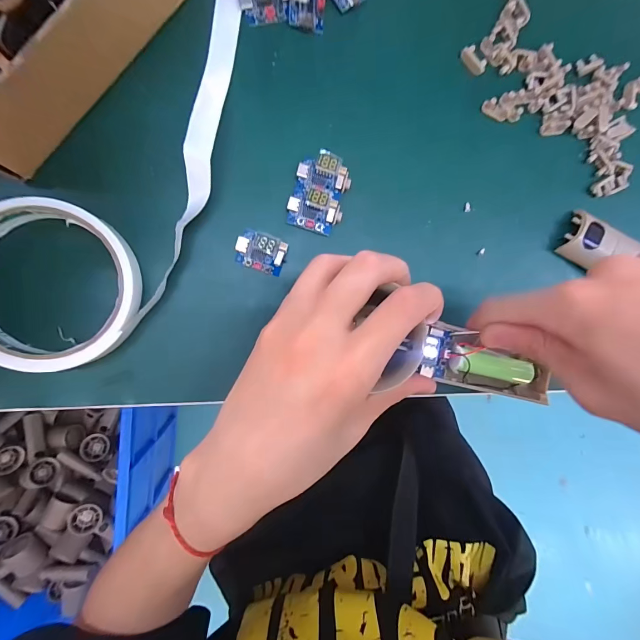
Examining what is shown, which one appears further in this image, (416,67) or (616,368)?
(416,67)

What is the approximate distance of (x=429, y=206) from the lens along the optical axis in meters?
0.228

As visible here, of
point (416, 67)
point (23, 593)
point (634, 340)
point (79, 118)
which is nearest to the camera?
point (634, 340)

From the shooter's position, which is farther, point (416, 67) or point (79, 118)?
point (416, 67)

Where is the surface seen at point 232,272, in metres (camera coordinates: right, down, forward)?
(-0.055, -0.030, 0.210)

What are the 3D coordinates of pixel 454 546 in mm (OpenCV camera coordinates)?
(128, 214, 316)

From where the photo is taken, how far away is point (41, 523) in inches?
26.56

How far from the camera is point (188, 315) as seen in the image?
8.14 inches

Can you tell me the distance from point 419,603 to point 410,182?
0.337 metres

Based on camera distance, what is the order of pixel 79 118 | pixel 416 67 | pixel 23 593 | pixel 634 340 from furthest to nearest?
pixel 23 593 > pixel 416 67 > pixel 79 118 > pixel 634 340

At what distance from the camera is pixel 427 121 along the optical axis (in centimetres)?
22.7

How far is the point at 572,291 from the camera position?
142 mm

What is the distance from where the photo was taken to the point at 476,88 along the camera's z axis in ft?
0.754

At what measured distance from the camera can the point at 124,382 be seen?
20.1cm

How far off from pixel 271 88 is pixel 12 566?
929mm

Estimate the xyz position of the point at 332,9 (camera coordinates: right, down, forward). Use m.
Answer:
(0.008, -0.198, 0.212)

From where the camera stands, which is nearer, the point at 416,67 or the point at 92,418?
the point at 416,67

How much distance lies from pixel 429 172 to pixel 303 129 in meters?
0.089

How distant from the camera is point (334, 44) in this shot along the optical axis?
8.46 inches

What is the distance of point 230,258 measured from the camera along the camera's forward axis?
0.208 metres

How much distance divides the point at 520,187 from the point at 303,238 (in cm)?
16.1

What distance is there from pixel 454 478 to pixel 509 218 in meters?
0.245
